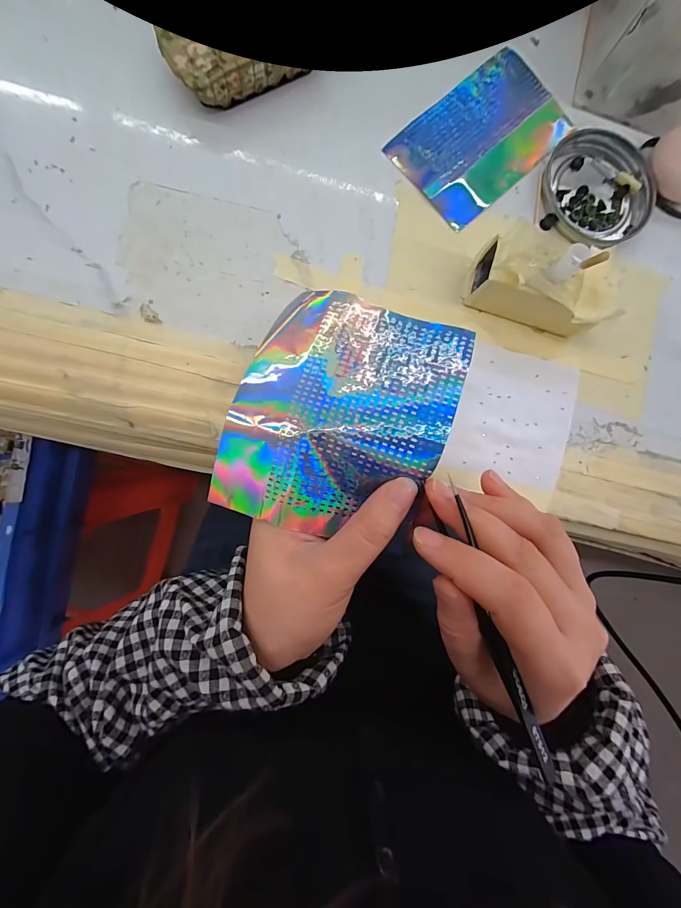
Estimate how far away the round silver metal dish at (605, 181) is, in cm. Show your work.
Edge pixels: (598, 128), (598, 248)
Real size ≈ 8.5 cm
Size in the image = 248 − 128 = 120 px
Focal length ≈ 350 px
Depth = focal length × real size ÷ size in the image = 350 × 8.5 ÷ 120 = 24.8 cm
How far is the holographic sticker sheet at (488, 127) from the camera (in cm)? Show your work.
Edge pixels: (419, 192), (544, 85)
Real size ≈ 11.1 cm
Size in the image = √((544 − 419)² + (192 − 85)²) = 165 px
Depth = focal length × real size ÷ size in the image = 350 × 11.1 ÷ 165 = 23.5 cm
